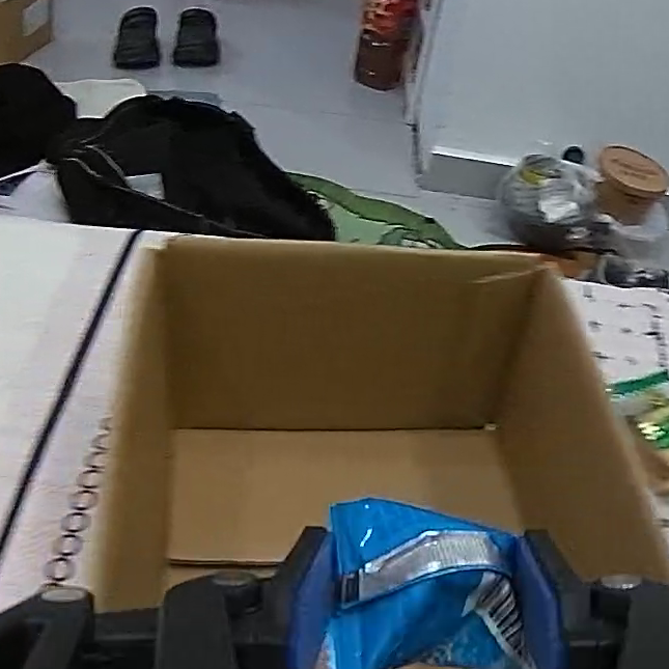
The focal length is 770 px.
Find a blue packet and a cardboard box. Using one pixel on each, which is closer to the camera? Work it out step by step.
Blue packet: at (427, 590), depth ≈ 13.5 cm
Cardboard box: at (289, 380), depth ≈ 31.5 cm
Compare the depths: 13.5 < 31.5
Answer: blue packet
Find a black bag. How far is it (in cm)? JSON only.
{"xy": [220, 184], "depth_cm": 99.5}
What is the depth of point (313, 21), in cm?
198.7
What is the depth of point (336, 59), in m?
1.801
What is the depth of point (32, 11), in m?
1.509
